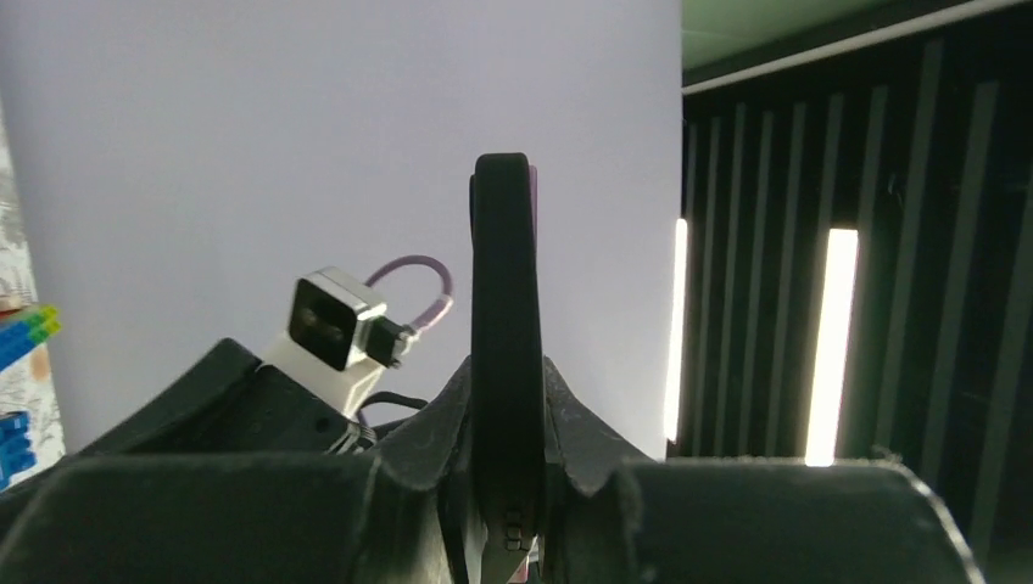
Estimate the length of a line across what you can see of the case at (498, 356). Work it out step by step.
Actual size ≈ 1.3 cm
Opposite edges: (471, 356), (540, 356)
Size in pixels = 540 - 471 = 69 px
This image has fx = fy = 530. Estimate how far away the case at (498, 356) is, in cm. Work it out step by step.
Depth = focal length * actual size / size in pixels = 530 * 1.3 / 69 = 10.0 cm
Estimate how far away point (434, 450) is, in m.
0.08
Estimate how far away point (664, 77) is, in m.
0.89
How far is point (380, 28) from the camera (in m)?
0.73
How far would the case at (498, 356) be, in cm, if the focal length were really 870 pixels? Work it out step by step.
Depth = focal length * actual size / size in pixels = 870 * 1.3 / 69 = 16.4 cm
